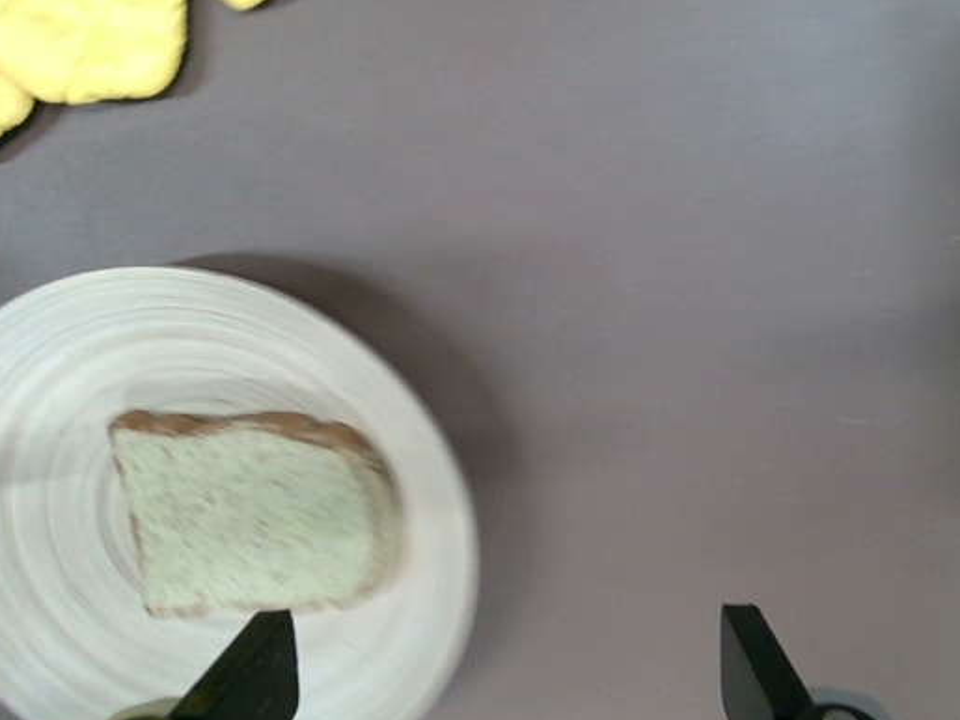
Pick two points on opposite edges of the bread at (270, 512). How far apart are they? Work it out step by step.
Actual size ≈ 14.4 cm
Opposite edges: (131, 512), (399, 512)
Size in pixels = 399 - 131 = 268 px
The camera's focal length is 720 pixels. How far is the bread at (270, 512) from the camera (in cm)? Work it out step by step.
Distance from the camera = focal length * actual size / size in pixels = 720 * 14.4 / 268 = 38.7 cm
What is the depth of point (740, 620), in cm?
13.9
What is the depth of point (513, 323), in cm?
38.0
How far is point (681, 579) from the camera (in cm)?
41.4
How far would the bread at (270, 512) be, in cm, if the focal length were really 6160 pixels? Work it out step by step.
Distance from the camera = focal length * actual size / size in pixels = 6160 * 14.4 / 268 = 331.0 cm
